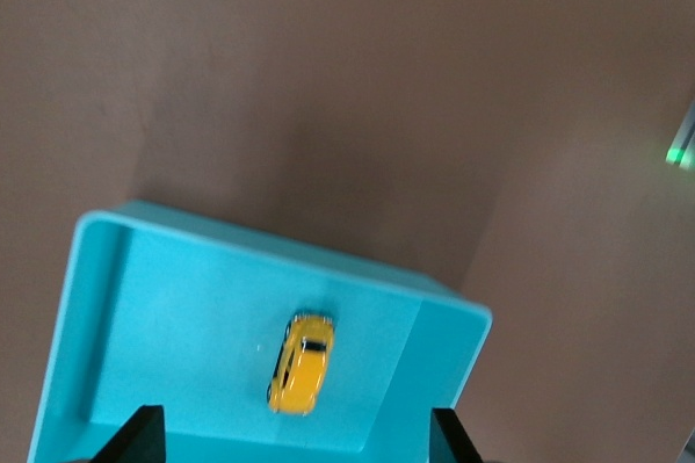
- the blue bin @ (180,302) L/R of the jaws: left
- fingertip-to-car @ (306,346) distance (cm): 25.8
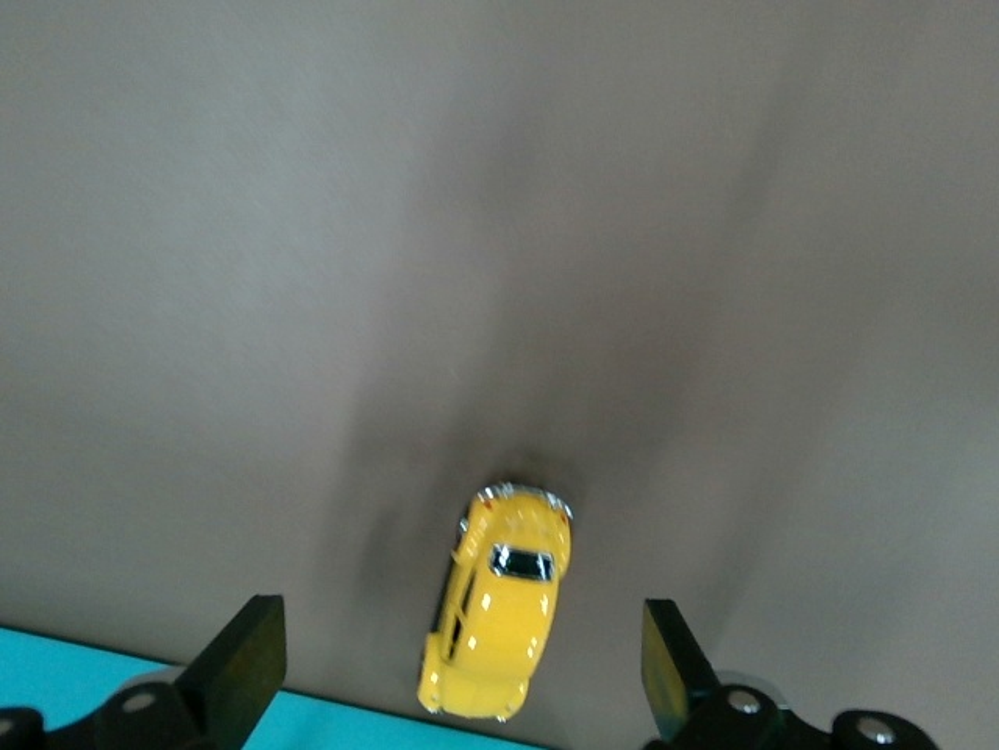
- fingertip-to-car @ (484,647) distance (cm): 7.6
